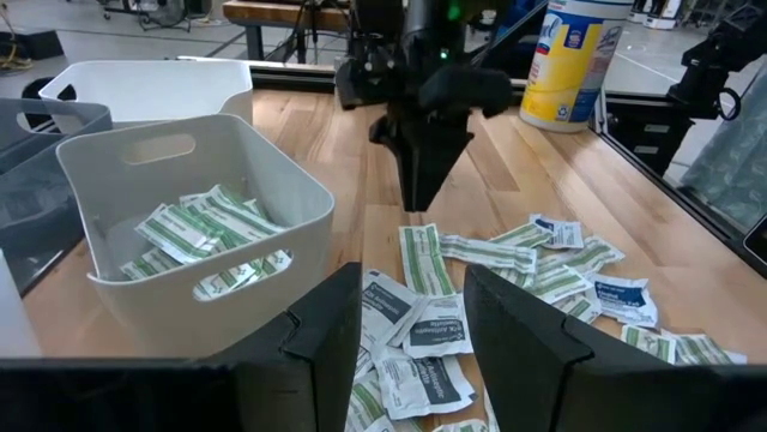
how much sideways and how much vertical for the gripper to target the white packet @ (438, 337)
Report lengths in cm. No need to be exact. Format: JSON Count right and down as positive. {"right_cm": 2, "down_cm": 11}
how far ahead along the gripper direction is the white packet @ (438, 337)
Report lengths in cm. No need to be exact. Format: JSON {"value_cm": 12}
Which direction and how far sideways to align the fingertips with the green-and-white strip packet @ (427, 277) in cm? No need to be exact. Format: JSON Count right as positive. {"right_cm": 2}
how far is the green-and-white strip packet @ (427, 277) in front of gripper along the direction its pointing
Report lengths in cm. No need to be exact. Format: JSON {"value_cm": 19}
